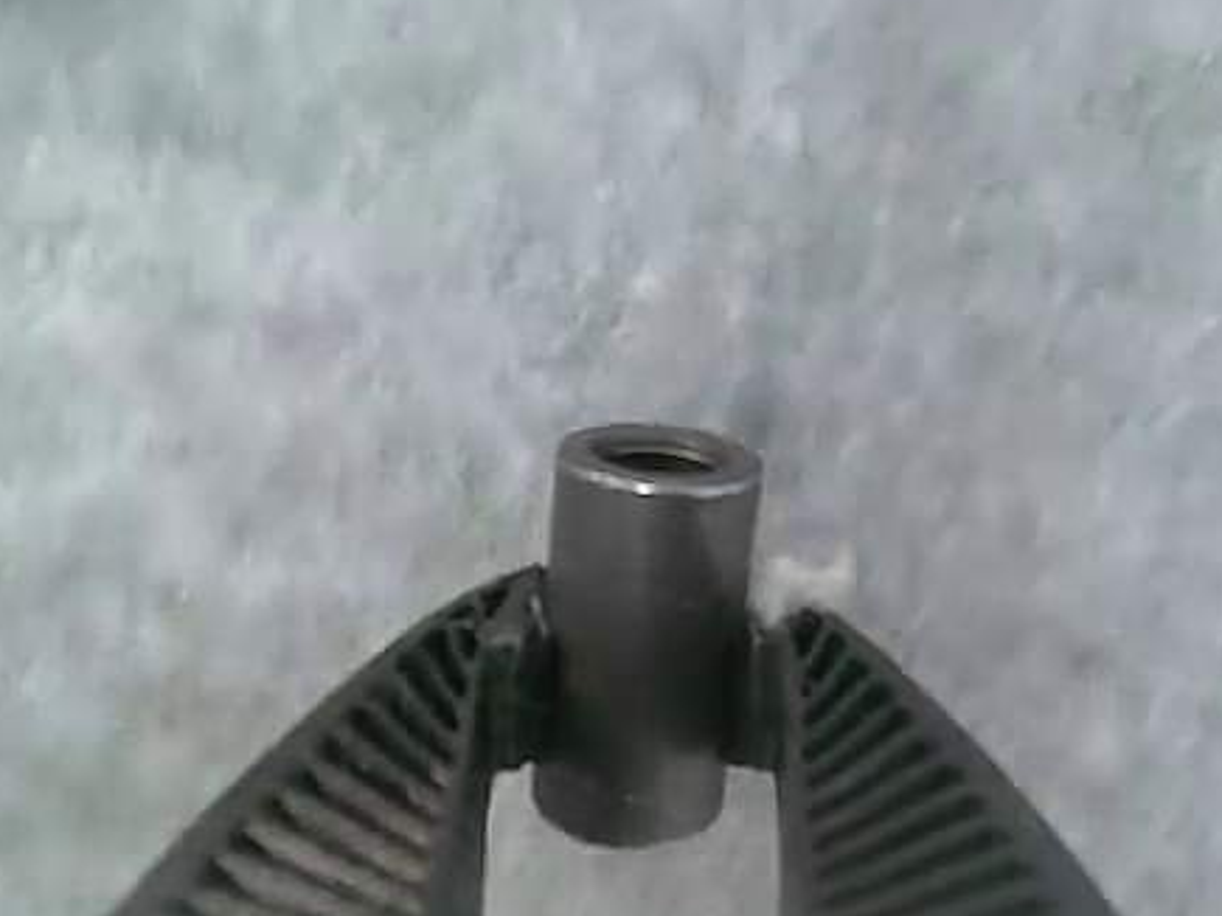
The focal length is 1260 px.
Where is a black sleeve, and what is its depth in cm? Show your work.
Location: (650, 577)
Edge pixels: (632, 848), (659, 424)
Apparent span = √((659 - 632)² + (848 - 424)²) = 425 px
Real span ≈ 4.1 cm
Distance = focal length · real span / apparent span = 1260 · 4.1 / 425 = 12.2 cm
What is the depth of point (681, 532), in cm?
11.6
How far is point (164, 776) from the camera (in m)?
0.148
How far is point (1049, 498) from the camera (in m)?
0.174
